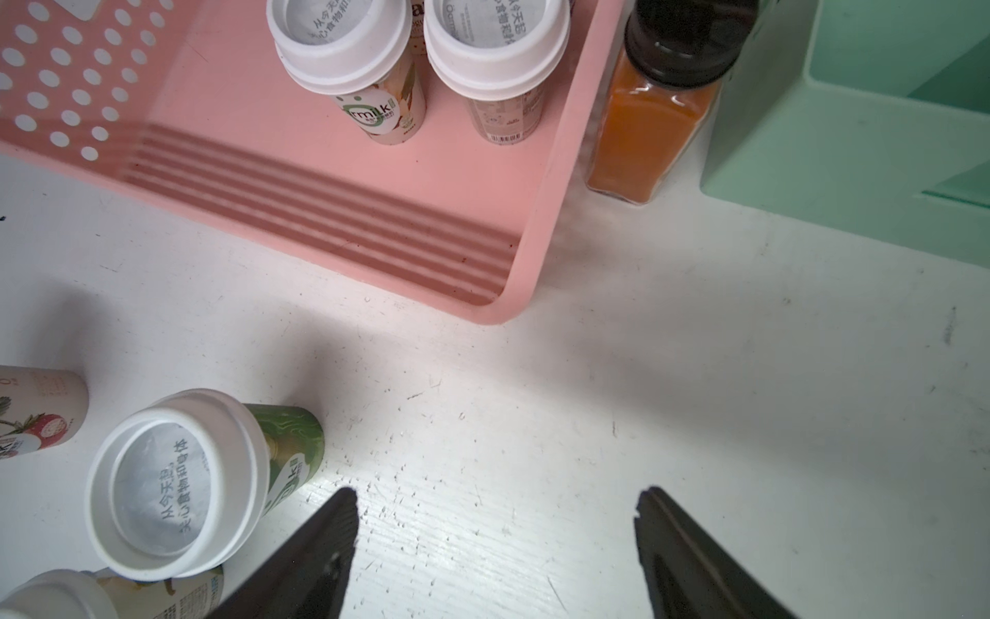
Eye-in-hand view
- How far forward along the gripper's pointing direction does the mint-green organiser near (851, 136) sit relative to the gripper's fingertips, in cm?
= 10.0
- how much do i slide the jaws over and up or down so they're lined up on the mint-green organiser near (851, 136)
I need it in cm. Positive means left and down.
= [-15.0, -8.3]
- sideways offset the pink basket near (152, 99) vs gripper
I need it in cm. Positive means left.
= 25.7
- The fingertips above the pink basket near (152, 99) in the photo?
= no
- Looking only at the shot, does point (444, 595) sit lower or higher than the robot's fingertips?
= lower
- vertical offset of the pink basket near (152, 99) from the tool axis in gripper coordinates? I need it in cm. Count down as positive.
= -10.1
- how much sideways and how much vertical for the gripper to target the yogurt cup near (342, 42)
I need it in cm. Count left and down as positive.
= [7.3, -11.9]
